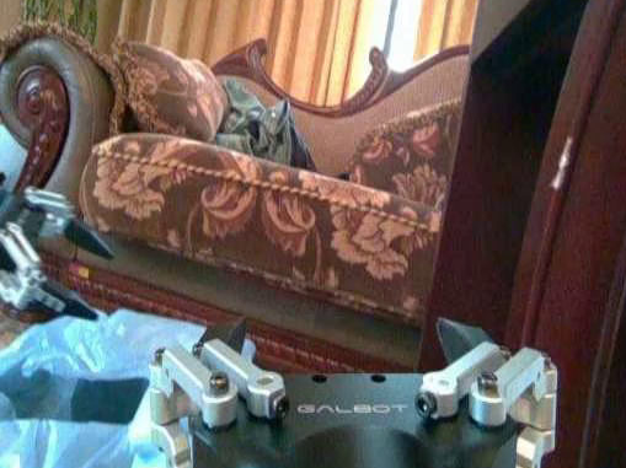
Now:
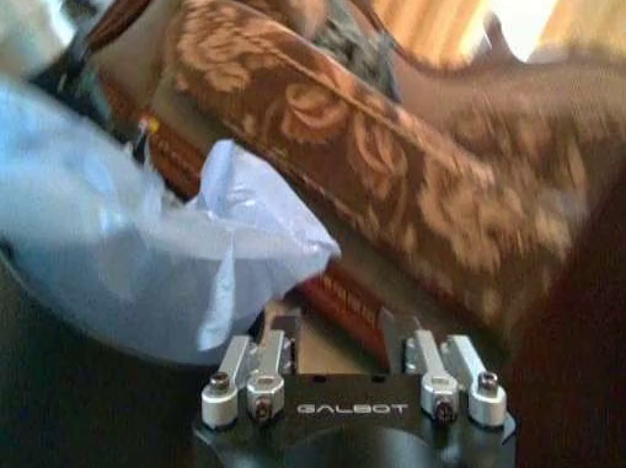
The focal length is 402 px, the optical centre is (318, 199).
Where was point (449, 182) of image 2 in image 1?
[354, 218]
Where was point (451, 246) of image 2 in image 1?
[366, 268]
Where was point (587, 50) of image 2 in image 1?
[452, 44]
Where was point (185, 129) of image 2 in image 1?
[115, 264]
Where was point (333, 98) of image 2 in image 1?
[242, 187]
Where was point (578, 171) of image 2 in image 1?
hidden
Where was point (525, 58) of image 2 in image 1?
[405, 68]
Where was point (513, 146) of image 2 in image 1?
[410, 153]
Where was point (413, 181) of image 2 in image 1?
[325, 230]
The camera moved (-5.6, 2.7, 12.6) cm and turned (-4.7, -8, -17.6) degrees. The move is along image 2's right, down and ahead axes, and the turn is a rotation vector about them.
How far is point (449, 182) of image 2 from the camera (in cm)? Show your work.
Same point in image 1: (354, 218)
Lens distortion: small
Without the rotation = (354, 218) rotated by (4.7, 8, 17.6) degrees = (408, 204)
Parallax in x = 408 − 449 = -41 px
Pixels from centre = 408 − 318 = 90 px
Depth = (focal length × move right − pixels from centre × move ahead) ÷ parallax = (402 × (-5.6) − 90 × 12.6) ÷ (-41) = (-2251.2 − 1134) ÷ (-41) = -3385.2 ÷ (-41) = 82.6 cm
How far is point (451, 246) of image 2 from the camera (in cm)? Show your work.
Same point in image 1: (366, 268)
Lens distortion: small, but non-square pixels can throw off triangulation
Depth by eye ≈ 81.0 cm
